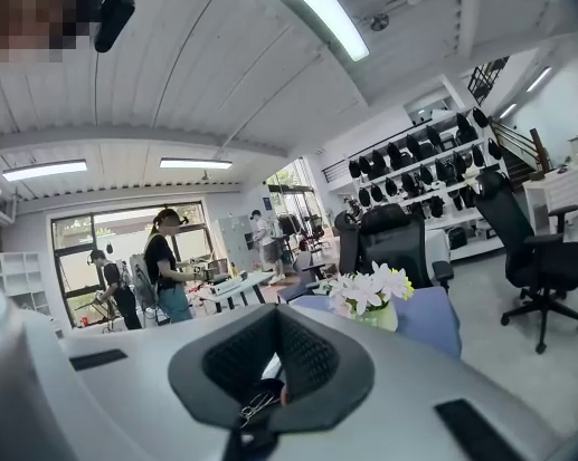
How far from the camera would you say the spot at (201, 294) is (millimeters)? 1514 millimeters
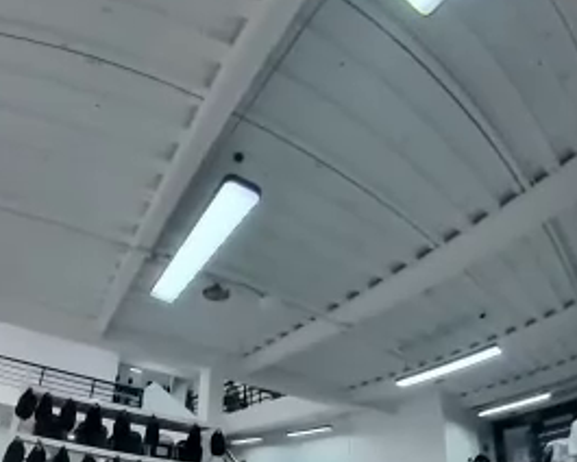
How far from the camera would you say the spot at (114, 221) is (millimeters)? 2145 millimeters
